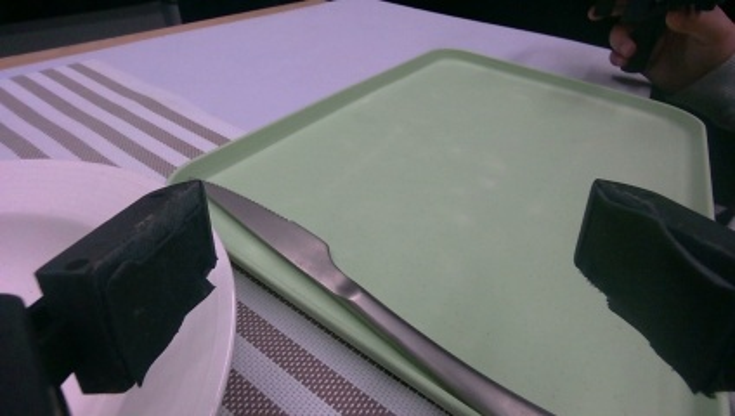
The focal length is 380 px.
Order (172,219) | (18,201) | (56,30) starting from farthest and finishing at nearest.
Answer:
(56,30), (18,201), (172,219)

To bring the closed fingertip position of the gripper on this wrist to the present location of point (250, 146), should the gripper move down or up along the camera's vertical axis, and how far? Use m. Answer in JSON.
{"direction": "up", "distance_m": 0.037}

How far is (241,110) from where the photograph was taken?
1.030 ft

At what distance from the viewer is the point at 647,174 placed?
28.0 centimetres

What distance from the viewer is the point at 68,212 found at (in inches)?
6.38

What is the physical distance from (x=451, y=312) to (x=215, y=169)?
16.5cm

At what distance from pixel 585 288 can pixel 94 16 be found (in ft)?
6.148

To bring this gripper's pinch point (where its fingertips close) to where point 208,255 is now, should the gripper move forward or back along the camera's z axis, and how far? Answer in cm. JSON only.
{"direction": "back", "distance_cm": 2.4}

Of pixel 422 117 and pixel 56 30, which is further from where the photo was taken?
pixel 56 30

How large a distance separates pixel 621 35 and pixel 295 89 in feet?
1.122

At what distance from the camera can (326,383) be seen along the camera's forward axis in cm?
14.1

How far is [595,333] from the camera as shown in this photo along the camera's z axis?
0.544 feet

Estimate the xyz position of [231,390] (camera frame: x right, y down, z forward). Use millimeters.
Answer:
(-49, 66, 136)

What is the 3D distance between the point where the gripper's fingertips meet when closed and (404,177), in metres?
0.144

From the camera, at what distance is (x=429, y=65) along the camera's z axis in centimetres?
42.2

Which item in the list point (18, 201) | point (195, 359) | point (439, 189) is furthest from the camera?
point (439, 189)

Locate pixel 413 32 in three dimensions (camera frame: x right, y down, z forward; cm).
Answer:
(6.7, -26.1, 55.5)

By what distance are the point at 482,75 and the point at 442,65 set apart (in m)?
0.047

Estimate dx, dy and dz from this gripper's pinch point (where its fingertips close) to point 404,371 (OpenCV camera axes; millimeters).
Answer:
(9, 66, 32)

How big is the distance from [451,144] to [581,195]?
96 millimetres

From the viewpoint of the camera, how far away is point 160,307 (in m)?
0.066

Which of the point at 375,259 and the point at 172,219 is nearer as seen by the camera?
the point at 172,219

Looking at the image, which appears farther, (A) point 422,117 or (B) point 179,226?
(A) point 422,117

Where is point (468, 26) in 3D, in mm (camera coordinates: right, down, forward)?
(164, -294, 606)

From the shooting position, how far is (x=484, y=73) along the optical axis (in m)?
0.422

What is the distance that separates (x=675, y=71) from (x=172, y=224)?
0.508 meters

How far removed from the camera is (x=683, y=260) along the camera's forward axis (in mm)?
62
